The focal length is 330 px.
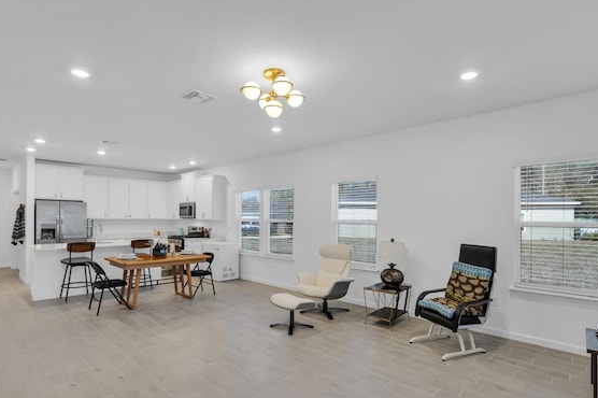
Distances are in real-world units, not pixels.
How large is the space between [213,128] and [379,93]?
251cm

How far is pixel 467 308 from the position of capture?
353 centimetres

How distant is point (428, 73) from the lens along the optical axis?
3.05m

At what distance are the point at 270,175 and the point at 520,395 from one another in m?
5.40

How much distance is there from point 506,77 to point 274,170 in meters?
4.56

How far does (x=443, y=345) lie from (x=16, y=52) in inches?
191

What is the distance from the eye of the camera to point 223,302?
5517 mm

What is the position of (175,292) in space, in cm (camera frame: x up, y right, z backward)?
(-172, -227, -614)

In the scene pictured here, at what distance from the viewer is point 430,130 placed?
4.66 meters

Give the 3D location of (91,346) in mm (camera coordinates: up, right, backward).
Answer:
(-1620, -2264, -3636)

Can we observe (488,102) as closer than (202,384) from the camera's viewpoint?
No

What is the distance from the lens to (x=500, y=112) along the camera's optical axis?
4.02 metres

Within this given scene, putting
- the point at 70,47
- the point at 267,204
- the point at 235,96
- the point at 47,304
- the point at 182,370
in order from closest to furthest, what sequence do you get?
the point at 70,47
the point at 182,370
the point at 235,96
the point at 47,304
the point at 267,204

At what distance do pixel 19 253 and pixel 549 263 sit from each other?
10.2 m

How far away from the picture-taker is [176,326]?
4.34 m

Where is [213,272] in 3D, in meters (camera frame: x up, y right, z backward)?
(-1.62, -1.87, -7.28)

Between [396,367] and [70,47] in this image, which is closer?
[70,47]

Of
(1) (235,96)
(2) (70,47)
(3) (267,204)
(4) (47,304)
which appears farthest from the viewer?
(3) (267,204)

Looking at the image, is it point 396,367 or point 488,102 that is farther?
point 488,102

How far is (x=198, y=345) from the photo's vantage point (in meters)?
3.68

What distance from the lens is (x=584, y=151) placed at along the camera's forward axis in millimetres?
3464

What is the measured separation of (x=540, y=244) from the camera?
376 cm

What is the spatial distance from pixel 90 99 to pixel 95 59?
42.8 inches
